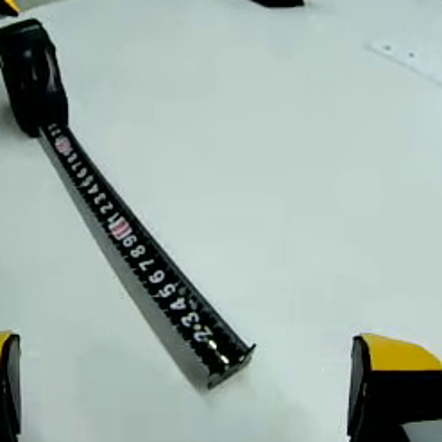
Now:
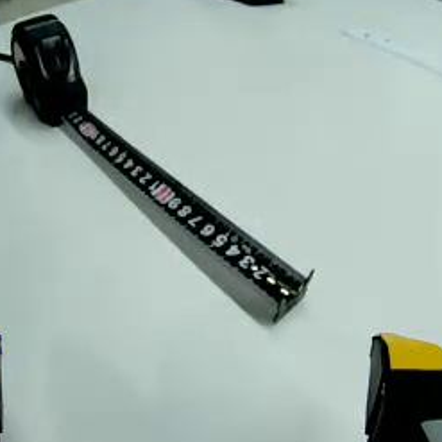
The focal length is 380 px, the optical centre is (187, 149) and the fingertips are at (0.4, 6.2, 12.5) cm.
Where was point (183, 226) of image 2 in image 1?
[132, 269]
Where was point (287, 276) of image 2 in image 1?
[230, 342]
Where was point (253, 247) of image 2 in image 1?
[199, 304]
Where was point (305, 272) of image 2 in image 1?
[248, 343]
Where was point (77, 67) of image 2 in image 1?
[58, 77]
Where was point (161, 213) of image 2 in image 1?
[114, 251]
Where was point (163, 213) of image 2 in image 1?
[116, 251]
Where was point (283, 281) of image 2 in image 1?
[225, 347]
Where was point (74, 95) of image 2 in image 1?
[53, 106]
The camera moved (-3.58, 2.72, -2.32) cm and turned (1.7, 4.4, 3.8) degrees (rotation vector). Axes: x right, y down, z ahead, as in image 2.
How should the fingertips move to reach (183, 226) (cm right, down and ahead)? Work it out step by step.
In image 1: (132, 269)
Lens distortion: small
Corrected for the turn = (132, 269) rotated by (-1.7, -4.4, -3.8) degrees = (110, 288)
Disparity in x = 110 - 183 = -73 px
Pixels from centre = 110 - 187 = -77 px
Depth = (focal length * move right - pixels from centre * move ahead) / disparity = (380 * (-3.58) - (-77) * (-2.32)) / (-73) = (-1360.4 - 178.64) / (-73) = -1539.04 / (-73) = 21.1 cm
Right of the camera = (x - centre x) * depth / focal length = (183 - 187) * 21.1 / 380 = -0.2 cm
Down from the camera = (y - centre y) * depth / focal length = (226 - 149) * 21.1 / 380 = 4.3 cm
From the fingertips = (right, down, depth) - fingertips = (-0.2, 4.3, 21.1) - (0.4, 6.2, 12.5) = (-0.6, -1.9, 8.6) cm
Between the fingers? no
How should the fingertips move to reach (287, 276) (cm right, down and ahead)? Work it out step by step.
In image 1: (230, 342)
Lens distortion: too large to triangulate
Depth by eye: about 17.4 cm
Right of the camera: about 4.9 cm
Down from the camera: about 6.2 cm
From the fingertips = (right, down, depth) - fingertips = (4.9, 6.2, 17.4) - (0.4, 6.2, 12.5) = (4.5, 0.0, 4.9) cm
Between the fingers? no
